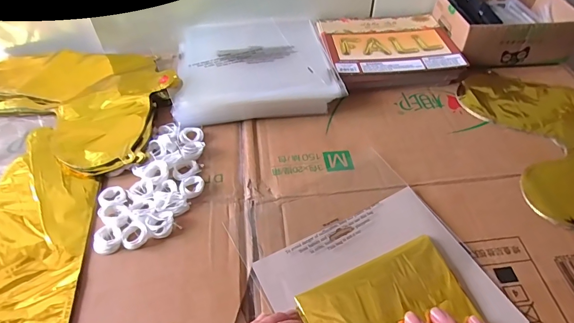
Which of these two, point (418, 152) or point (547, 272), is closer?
point (547, 272)

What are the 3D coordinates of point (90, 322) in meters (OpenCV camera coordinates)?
(-0.176, 0.144, 0.338)

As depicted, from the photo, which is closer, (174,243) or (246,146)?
(174,243)

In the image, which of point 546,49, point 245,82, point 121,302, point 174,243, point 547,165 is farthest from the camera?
point 546,49

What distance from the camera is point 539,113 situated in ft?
1.67

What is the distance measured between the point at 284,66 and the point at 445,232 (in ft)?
1.04

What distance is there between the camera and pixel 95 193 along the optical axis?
43.6 centimetres

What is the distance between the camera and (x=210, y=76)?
1.759ft

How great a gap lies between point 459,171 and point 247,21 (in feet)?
1.38

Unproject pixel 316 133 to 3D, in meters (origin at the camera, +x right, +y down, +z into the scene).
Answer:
(0.039, -0.036, 0.499)

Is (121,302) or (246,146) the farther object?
(246,146)

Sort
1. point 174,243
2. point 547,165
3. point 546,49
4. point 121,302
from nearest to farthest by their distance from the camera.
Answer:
point 121,302 → point 174,243 → point 547,165 → point 546,49

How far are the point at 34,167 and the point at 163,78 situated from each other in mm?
196

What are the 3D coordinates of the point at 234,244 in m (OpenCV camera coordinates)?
(-0.054, 0.085, 0.388)

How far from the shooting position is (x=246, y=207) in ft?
1.38

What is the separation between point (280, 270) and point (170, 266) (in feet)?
0.35

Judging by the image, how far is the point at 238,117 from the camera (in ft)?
1.69

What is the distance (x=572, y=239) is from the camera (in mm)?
388

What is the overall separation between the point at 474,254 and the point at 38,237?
442mm

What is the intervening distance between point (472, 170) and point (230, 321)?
0.33 m

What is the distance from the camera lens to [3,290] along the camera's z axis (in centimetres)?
35.2

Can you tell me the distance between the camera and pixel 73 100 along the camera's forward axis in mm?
538

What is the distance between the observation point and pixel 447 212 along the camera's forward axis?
15.97 inches
